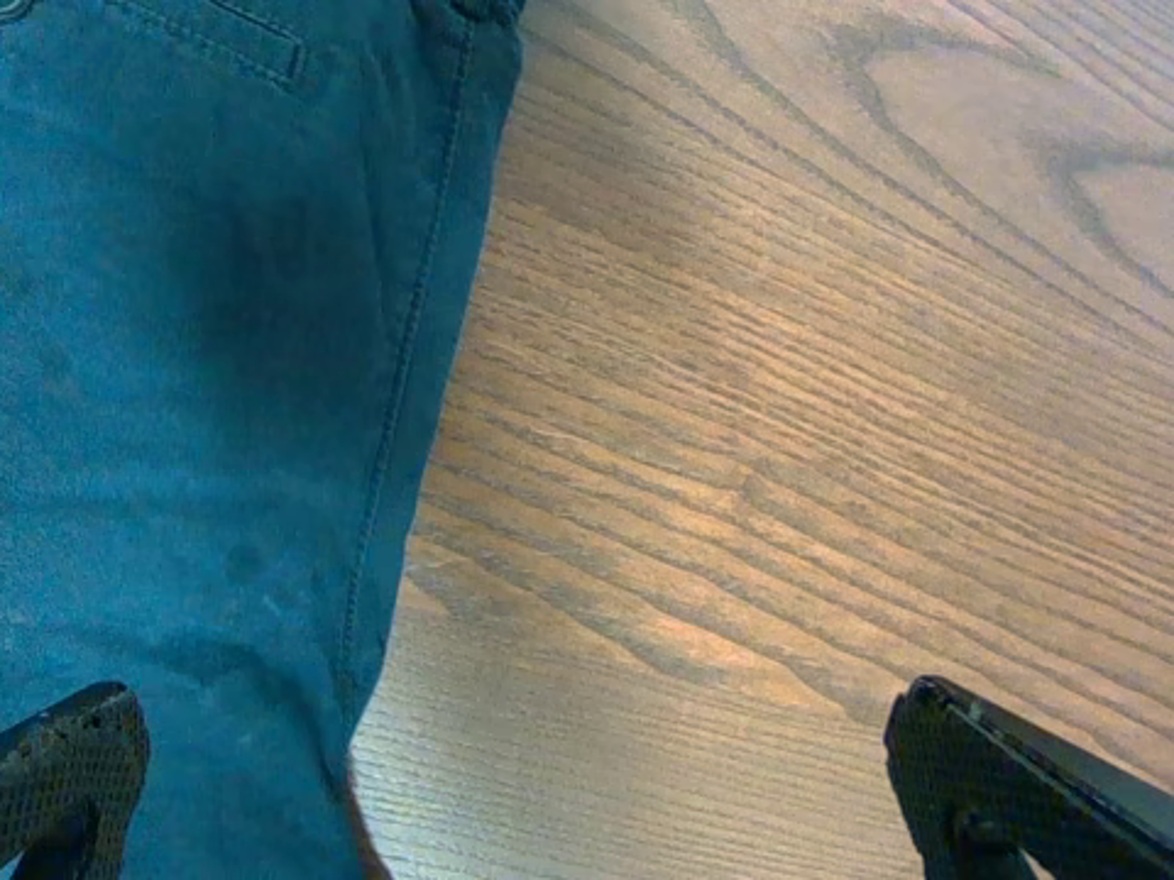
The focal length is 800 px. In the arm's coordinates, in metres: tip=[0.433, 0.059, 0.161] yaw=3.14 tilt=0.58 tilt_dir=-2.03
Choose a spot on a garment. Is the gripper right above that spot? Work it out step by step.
Garment: pixel (108, 211)
Where the gripper would land: (375, 577)
Error right in the picture: about -0.069 m
Error up in the picture: about 0.093 m
Picture right, in the arm's axes = (cos(yaw), sin(yaw)) = (cos(3.14), sin(3.14)) = (-1.000, 0.002)
Picture up, in the arm's axes = (-sin(yaw), cos(yaw)) = (-0.002, -1.000)
Move = error right * picture right + error up * picture up = -0.069 * (-1.000, 0.002) + 0.093 * (-0.002, -1.000) = (0.069, -0.093) m
Goal = tip + move = (0.433, 0.059) + (0.069, -0.093) = (0.502, -0.034) m
Distance to move = sqrt(0.069^2 + (-0.093)^2) = 0.116 m
Lined up (within 0.02 m)? 0.116 >= 0.02, so no
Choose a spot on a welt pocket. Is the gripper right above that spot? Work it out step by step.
Welt pocket: pixel (272, 47)
Where the gripper would land: (375, 577)
Error right in the picture: about -0.033 m
Error up in the picture: about 0.143 m
Picture right, in the arm's axes = (cos(yaw), sin(yaw)) = (cos(3.14), sin(3.14)) = (-1.000, 0.002)
Picture up, in the arm's axes = (-sin(yaw), cos(yaw)) = (-0.002, -1.000)
Move = error right * picture right + error up * picture up = -0.033 * (-1.000, 0.002) + 0.143 * (-0.002, -1.000) = (0.033, -0.143) m
Goal = tip + move = (0.433, 0.059) + (0.033, -0.143) = (0.466, -0.084) m
Distance to move = sqrt(0.033^2 + (-0.143)^2) = 0.147 m
Lined up (within 0.02 m)? 0.147 >= 0.02, so no
